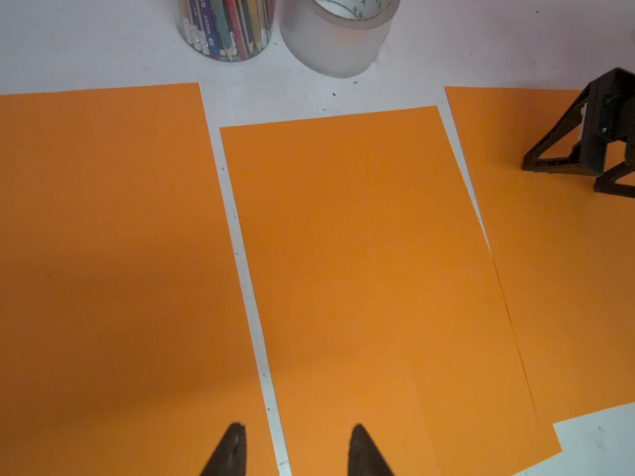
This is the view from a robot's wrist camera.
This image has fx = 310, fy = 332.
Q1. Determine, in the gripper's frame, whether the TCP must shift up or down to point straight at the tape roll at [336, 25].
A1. up

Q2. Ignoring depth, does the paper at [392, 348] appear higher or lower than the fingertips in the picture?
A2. higher

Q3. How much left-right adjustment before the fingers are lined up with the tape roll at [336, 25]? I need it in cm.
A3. right 3.5 cm

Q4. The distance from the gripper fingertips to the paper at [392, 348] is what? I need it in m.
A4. ~0.158 m

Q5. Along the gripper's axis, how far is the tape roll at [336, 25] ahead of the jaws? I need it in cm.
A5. ~24.1 cm

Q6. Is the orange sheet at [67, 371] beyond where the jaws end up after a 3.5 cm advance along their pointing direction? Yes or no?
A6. yes

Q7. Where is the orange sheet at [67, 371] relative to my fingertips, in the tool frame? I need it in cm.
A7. left 13.9 cm, down 5.3 cm, forward 8.2 cm

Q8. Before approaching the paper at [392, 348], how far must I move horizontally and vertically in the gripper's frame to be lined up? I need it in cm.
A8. right 7.5 cm, down 6.9 cm

